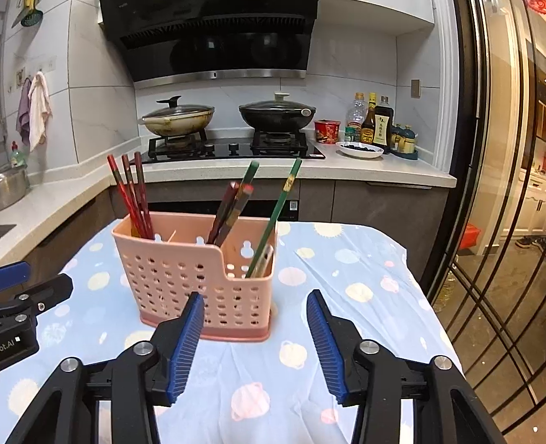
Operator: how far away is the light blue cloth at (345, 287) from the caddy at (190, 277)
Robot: 0.255 meters
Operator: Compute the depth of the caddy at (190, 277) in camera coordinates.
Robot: 0.260 meters
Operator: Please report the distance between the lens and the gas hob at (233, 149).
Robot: 0.926 meters
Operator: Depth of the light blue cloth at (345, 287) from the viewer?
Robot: 0.403 meters
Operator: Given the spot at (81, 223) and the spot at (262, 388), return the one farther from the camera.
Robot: The spot at (81, 223)
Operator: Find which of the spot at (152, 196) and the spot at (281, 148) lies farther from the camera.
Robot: The spot at (281, 148)
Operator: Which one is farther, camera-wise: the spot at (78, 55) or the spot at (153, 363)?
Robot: The spot at (78, 55)
